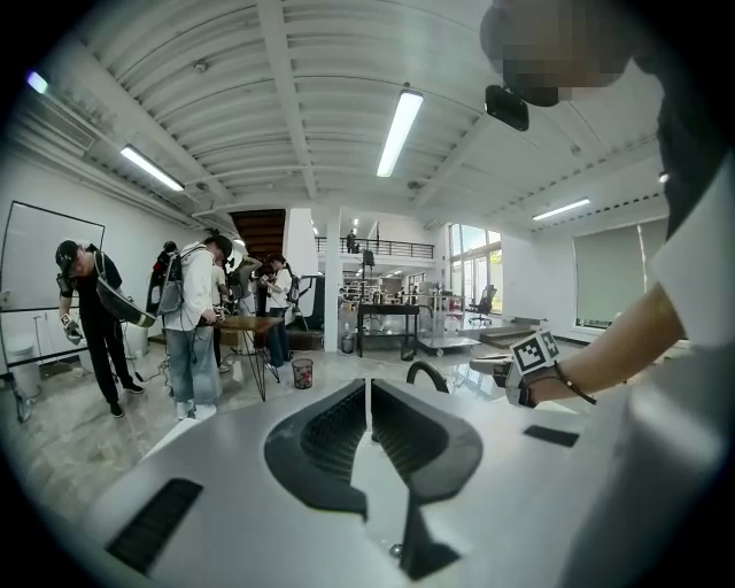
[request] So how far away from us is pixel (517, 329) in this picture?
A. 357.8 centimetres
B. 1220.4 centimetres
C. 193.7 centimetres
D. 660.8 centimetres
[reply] A
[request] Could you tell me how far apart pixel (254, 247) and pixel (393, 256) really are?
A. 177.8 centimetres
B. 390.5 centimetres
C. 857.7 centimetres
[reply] B
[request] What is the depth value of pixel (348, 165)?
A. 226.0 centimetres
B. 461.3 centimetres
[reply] A
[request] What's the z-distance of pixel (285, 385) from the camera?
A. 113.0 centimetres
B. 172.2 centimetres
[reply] B
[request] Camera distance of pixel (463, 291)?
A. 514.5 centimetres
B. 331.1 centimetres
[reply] A
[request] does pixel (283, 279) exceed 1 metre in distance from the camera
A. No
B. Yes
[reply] B
